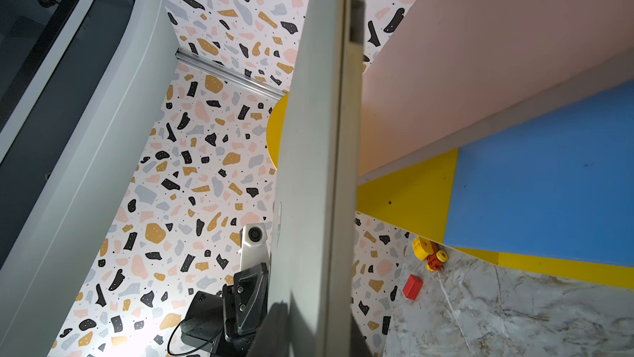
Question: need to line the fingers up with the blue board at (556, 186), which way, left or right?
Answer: Right

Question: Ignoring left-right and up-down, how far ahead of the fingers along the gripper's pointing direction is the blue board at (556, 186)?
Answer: 218 millimeters

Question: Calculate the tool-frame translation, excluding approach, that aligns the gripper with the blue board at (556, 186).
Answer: Right 319 millimeters / down 64 millimeters

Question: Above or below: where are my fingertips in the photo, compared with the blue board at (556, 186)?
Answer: Below

